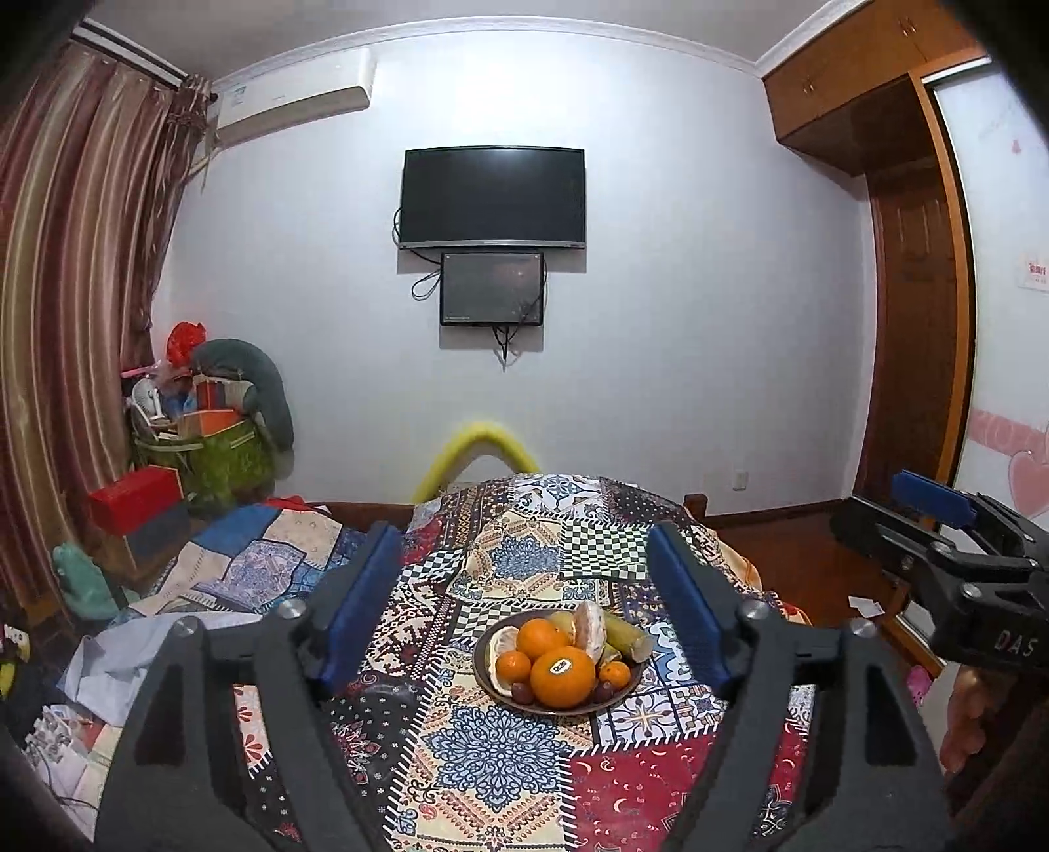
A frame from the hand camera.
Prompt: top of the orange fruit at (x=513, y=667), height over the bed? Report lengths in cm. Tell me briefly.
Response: It reaches 4.7 cm.

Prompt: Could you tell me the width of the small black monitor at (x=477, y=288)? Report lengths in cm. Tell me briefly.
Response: 39.1 cm

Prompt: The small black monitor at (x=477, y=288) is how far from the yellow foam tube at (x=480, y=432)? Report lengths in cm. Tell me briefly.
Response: Somewhere around 57.6 cm.

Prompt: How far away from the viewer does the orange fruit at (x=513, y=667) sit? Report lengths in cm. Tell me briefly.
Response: It's roughly 35.2 cm from the lens.

